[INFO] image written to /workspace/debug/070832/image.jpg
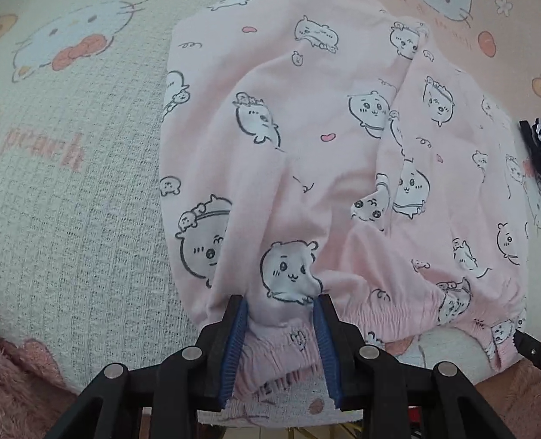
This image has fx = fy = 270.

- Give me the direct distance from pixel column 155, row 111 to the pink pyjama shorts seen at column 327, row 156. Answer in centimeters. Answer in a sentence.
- The vector from pixel column 155, row 111 to the pink pyjama shorts seen at column 327, row 156 has a length of 9.1 centimetres.
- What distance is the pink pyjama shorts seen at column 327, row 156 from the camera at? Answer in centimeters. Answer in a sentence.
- Seen from the camera, the pink pyjama shorts seen at column 327, row 156 lie at a depth of 12.1 centimetres.
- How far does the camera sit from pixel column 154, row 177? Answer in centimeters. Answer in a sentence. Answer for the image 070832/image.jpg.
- The estimated depth of pixel column 154, row 177 from the camera is 11.3 centimetres.
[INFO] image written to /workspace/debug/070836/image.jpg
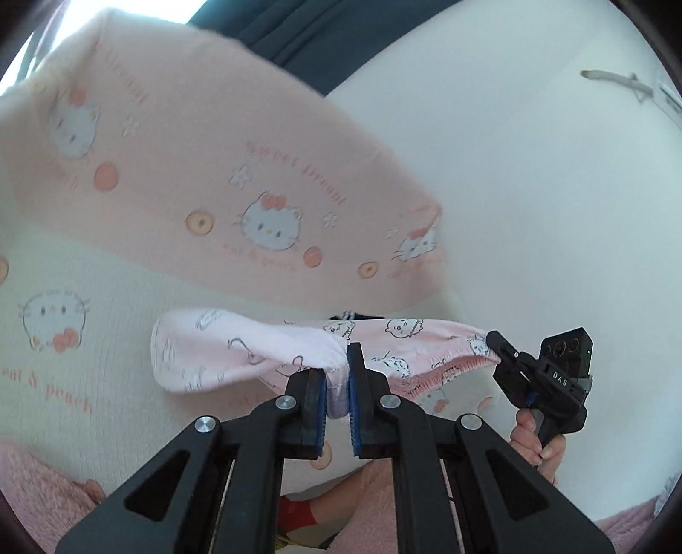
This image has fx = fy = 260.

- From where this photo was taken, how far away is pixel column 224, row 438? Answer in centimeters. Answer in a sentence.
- In camera coordinates, pixel column 224, row 438 has a depth of 6.2 centimetres.
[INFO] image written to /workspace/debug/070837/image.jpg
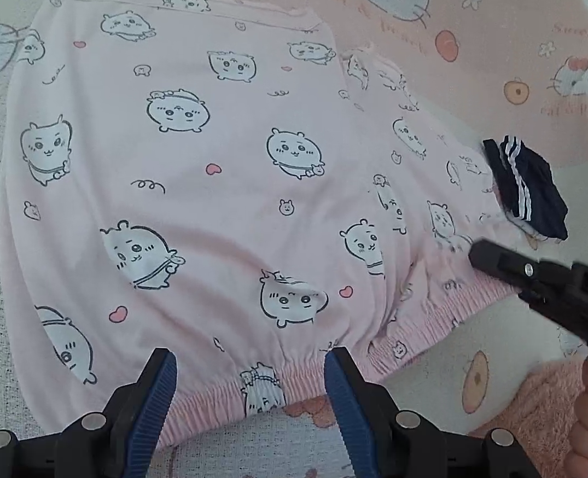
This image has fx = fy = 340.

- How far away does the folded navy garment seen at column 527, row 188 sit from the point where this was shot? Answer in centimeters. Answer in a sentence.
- The distance from the camera to the folded navy garment seen at column 527, row 188 is 37.4 centimetres.
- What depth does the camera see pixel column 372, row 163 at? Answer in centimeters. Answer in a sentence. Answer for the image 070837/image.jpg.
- The picture puts pixel column 372, row 163 at a depth of 23.6 centimetres.
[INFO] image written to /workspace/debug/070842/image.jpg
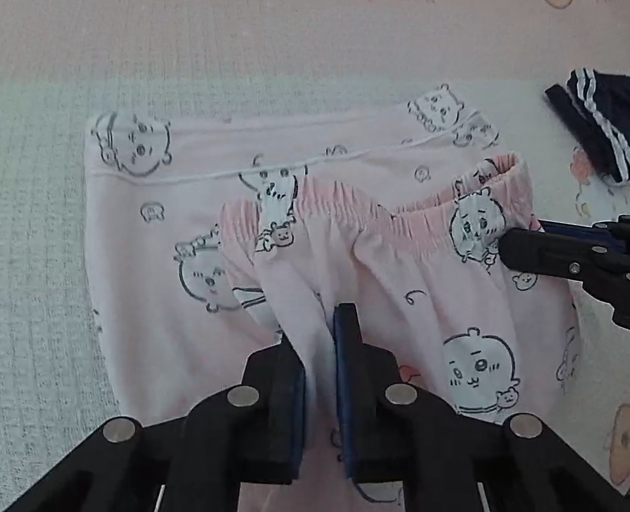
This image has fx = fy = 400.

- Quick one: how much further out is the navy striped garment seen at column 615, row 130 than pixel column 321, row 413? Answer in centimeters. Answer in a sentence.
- The extra depth of the navy striped garment seen at column 615, row 130 over pixel column 321, row 413 is 18.1 centimetres.
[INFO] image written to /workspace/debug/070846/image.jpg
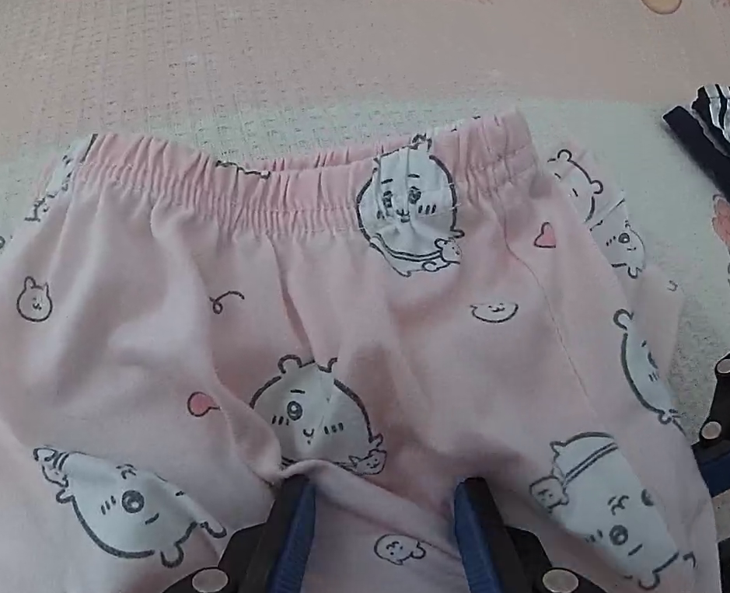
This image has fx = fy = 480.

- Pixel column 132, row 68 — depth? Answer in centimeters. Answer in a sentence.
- The estimated depth of pixel column 132, row 68 from the camera is 17.9 centimetres.
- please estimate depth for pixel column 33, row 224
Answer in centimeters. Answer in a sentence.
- The distance between the lens and pixel column 33, row 224 is 12.8 centimetres.
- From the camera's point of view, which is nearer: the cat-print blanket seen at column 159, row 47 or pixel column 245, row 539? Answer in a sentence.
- Comparing the cat-print blanket seen at column 159, row 47 and pixel column 245, row 539, the smaller distance from the camera belongs to pixel column 245, row 539.
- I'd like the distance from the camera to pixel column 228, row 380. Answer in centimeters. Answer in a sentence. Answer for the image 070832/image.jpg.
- From the look of it, pixel column 228, row 380 is 6.2 centimetres from the camera.
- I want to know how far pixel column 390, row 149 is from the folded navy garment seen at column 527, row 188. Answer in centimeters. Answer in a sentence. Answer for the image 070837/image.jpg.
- The distance from pixel column 390, row 149 to the folded navy garment seen at column 527, row 188 is 26.5 centimetres.
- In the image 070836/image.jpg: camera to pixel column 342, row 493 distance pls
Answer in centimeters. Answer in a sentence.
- Pixel column 342, row 493 is at a depth of 34.1 centimetres.
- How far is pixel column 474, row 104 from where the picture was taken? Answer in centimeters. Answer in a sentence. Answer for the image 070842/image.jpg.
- The range from the camera to pixel column 474, row 104 is 29.3 centimetres.
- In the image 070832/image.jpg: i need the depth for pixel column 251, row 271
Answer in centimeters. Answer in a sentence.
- Measured from the camera, pixel column 251, row 271 is 9.8 centimetres away.
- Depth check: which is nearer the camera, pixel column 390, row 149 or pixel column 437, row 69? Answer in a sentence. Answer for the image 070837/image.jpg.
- From the camera's viewpoint, the closer of pixel column 390, row 149 and pixel column 437, row 69 is pixel column 390, row 149.
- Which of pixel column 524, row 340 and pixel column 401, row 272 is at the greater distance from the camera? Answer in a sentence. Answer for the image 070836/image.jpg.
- Of pixel column 524, row 340 and pixel column 401, row 272, the more remote from the camera is pixel column 401, row 272.
